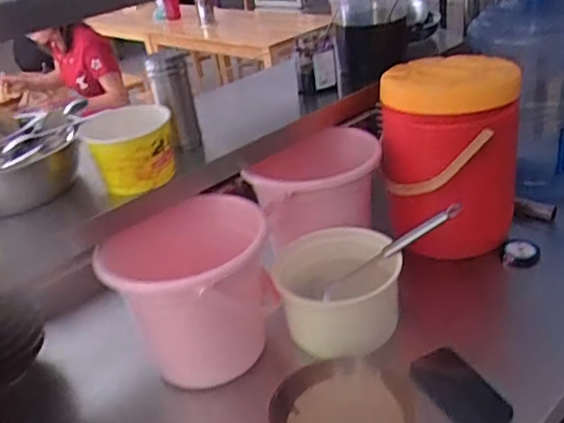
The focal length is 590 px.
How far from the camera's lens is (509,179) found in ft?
3.685

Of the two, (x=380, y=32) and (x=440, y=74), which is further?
(x=380, y=32)

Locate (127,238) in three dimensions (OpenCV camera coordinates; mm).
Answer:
(-235, 42, 912)

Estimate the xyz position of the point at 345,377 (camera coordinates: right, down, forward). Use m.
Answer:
(0.091, 0.237, 0.841)

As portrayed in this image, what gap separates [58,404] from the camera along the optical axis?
3.644 ft

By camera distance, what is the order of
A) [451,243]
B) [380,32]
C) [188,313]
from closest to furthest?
1. [188,313]
2. [451,243]
3. [380,32]

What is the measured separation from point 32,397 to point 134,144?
55.4cm

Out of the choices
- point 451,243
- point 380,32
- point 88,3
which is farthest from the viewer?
point 380,32

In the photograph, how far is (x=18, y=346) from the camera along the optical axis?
3.150 ft

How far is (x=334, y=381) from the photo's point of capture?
83.9 cm

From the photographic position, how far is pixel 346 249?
106.9 centimetres

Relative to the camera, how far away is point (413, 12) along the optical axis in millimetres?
1581

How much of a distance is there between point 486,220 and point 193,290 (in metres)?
0.641

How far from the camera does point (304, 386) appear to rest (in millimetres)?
829

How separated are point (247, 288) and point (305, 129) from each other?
392 mm

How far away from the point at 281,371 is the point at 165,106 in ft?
1.488

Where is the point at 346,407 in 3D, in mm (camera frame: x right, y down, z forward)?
(91, 276, 828)

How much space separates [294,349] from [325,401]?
0.133 m

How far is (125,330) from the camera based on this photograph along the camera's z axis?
1013 millimetres

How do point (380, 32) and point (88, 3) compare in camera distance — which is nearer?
point (88, 3)

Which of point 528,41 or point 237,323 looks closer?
point 237,323

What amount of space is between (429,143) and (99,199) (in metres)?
0.566

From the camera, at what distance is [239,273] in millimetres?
814
